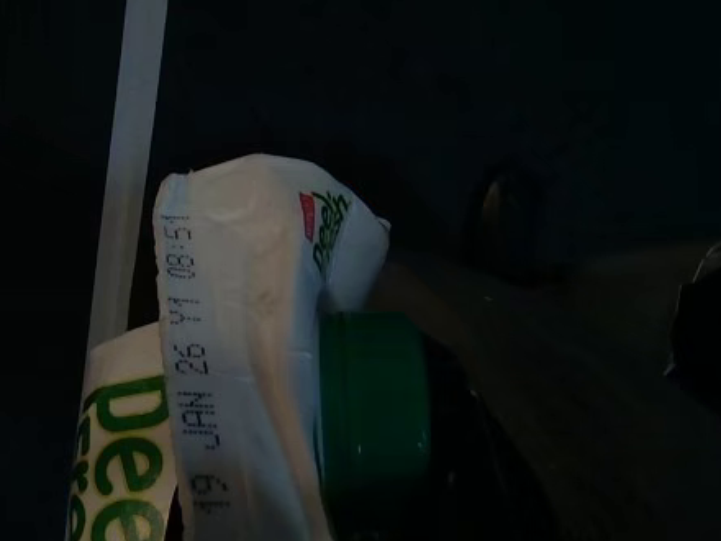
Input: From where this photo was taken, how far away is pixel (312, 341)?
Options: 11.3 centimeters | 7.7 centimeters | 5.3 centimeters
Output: 7.7 centimeters
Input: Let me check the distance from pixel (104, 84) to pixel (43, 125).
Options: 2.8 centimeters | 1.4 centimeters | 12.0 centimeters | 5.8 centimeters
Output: 5.8 centimeters
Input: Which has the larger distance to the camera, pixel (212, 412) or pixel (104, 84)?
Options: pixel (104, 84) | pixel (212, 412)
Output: pixel (104, 84)
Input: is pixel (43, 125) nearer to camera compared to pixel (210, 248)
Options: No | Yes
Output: No
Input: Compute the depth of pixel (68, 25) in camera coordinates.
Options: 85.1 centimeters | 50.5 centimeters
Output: 50.5 centimeters
